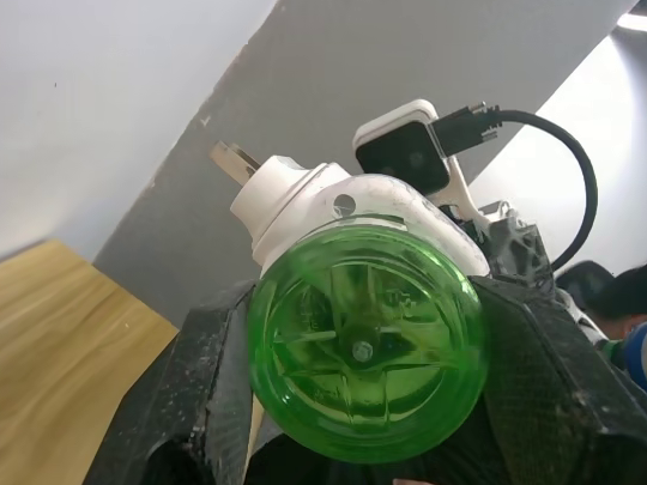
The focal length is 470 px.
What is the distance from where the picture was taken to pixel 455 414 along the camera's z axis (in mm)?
89

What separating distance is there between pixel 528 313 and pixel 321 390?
0.04m

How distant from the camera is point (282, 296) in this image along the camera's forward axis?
0.307ft

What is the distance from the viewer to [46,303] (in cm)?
43.9

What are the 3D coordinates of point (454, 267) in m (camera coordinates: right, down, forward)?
(0.025, 0.005, 0.092)

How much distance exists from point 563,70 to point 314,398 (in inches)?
29.16

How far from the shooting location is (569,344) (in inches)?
2.69

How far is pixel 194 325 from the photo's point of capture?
0.261 feet

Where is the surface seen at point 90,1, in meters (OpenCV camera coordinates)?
(-0.144, -0.149, 0.296)

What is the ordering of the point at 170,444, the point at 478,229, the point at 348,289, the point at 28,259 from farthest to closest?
the point at 28,259
the point at 478,229
the point at 348,289
the point at 170,444

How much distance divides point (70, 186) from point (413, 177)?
0.38 meters

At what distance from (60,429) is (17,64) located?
9.94 inches

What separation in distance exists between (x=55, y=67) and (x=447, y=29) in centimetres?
51.5

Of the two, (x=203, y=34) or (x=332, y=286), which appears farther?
(x=203, y=34)

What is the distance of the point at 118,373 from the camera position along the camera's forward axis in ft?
1.41

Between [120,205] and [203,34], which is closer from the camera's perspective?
[203,34]

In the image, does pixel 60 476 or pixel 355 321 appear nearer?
pixel 355 321

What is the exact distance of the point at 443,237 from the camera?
0.14 meters

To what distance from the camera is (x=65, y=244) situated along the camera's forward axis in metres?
0.58

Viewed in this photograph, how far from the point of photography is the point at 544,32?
26.21 inches

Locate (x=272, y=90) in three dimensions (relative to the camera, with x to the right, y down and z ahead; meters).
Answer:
(-0.072, -0.214, 0.675)

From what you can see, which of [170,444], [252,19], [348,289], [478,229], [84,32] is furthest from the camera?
[252,19]
